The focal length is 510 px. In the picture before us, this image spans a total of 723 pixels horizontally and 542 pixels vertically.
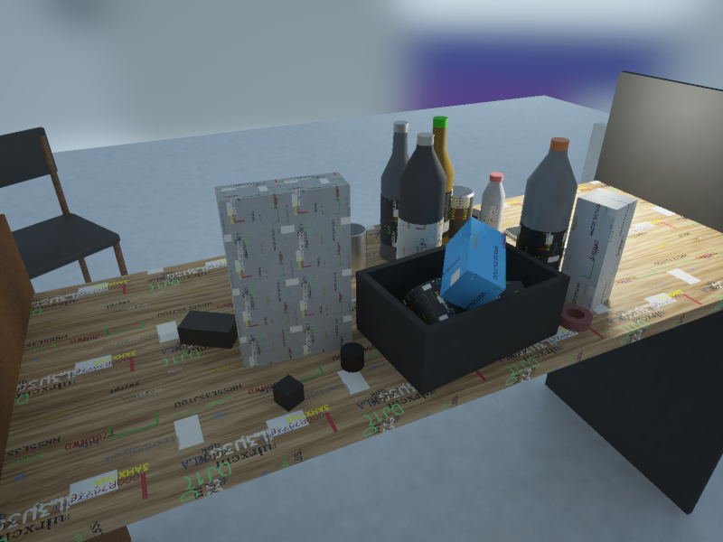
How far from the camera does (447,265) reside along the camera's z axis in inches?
33.65

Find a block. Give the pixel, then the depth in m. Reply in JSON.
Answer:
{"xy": [288, 393], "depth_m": 0.748}

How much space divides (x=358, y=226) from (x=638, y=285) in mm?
595

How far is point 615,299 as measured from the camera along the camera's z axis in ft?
3.33

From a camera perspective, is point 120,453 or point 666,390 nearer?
point 120,453

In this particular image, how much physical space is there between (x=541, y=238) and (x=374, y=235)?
443 mm

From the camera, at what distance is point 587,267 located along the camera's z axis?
3.116 ft

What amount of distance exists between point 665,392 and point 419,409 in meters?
1.11

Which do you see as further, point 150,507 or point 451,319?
point 451,319

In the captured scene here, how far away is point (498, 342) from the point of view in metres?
0.83

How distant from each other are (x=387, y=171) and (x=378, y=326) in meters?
0.36

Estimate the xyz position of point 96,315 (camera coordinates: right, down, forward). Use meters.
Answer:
(-0.503, 0.085, 0.972)

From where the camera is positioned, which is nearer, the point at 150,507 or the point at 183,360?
the point at 150,507

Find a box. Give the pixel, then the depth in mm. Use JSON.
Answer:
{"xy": [596, 246], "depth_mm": 921}

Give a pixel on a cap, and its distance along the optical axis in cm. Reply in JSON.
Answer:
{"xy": [352, 357], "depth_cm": 81.8}

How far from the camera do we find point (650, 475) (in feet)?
5.36

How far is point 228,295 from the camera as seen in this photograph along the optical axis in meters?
1.03

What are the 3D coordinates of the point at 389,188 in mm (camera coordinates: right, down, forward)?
(59, -171, 1059)

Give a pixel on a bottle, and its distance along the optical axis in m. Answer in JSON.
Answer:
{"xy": [492, 201], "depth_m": 1.166}

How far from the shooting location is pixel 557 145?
34.47 inches

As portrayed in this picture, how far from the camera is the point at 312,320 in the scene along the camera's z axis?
835mm
